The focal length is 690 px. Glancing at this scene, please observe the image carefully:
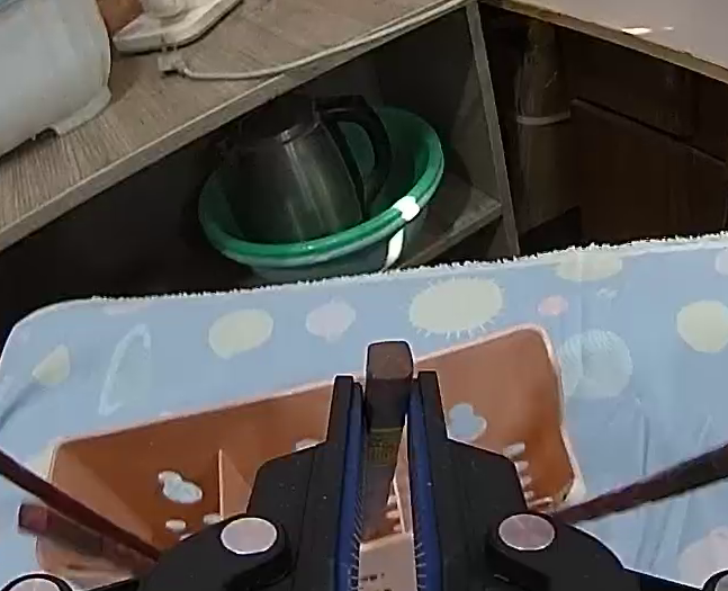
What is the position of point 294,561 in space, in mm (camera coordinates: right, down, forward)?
(-9, 33, 83)

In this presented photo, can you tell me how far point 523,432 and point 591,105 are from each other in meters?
0.756

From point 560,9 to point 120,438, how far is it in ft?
2.063

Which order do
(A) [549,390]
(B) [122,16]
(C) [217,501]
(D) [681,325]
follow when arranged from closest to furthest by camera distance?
(A) [549,390] → (C) [217,501] → (D) [681,325] → (B) [122,16]

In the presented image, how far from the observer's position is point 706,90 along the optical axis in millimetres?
698

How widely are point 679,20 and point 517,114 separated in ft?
1.256

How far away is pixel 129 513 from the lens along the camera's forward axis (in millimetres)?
280

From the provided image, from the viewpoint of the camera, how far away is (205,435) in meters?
0.258

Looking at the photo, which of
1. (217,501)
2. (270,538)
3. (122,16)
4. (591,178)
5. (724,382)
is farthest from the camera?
(591,178)

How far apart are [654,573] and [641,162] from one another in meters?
0.704

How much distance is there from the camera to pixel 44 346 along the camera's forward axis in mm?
509

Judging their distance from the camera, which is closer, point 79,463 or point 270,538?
point 270,538

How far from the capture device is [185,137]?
0.634m

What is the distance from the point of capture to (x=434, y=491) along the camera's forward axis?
9.2cm

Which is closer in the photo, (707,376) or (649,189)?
(707,376)

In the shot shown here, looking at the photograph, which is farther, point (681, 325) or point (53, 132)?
point (53, 132)

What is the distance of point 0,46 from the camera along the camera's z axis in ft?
1.927

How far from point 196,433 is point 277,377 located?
0.588 ft

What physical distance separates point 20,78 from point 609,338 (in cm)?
59.5

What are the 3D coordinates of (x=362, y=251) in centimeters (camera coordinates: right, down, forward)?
(-0.1, -5.3, 85.4)

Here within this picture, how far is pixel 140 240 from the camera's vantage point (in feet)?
3.366

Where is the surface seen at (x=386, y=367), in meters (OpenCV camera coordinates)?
(0.004, 0.012, 0.120)

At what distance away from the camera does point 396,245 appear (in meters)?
0.885
